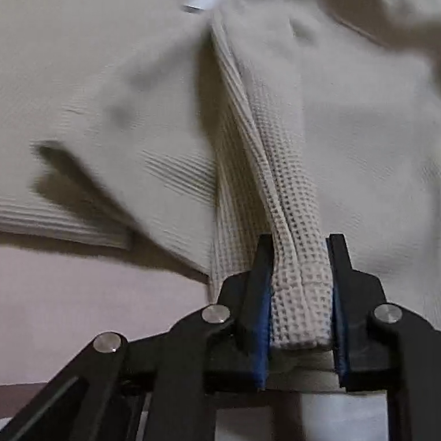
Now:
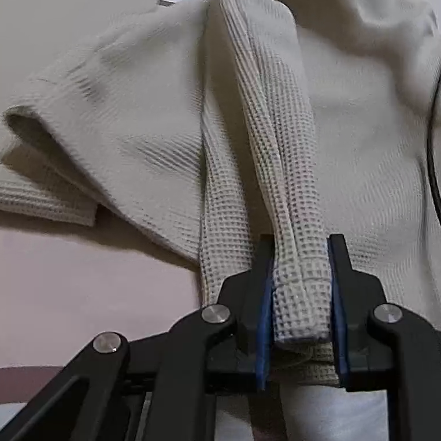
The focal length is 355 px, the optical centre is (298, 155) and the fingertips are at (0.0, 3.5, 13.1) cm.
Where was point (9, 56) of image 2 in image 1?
[35, 78]
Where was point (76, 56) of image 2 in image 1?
[102, 83]
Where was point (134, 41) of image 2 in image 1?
[157, 61]
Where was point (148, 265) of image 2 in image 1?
[177, 284]
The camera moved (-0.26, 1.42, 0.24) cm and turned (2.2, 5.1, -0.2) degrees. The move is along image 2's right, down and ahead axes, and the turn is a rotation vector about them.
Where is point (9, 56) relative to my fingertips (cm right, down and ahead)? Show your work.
Match in image 1: (35, 78)
Lens distortion: too large to triangulate
Depth by eye ~ 12.6 cm
Right of the camera ~ -14.2 cm
Down from the camera ~ -4.9 cm
Offset = (right, down, depth) - fingertips = (-14.2, -4.9, 12.6) - (0.0, 3.5, 13.1) = (-14.2, -8.4, -0.5) cm
If I closed now, would that point be between the fingertips? no
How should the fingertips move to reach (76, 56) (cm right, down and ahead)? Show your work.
Match in image 1: (102, 83)
Lens distortion: too large to triangulate
Depth by eye ~ 11.8 cm
Right of the camera ~ -8.9 cm
Down from the camera ~ -4.0 cm
Offset = (right, down, depth) - fingertips = (-8.9, -4.0, 11.8) - (0.0, 3.5, 13.1) = (-8.9, -7.5, -1.3) cm
If I closed now, would that point be between the fingertips? no
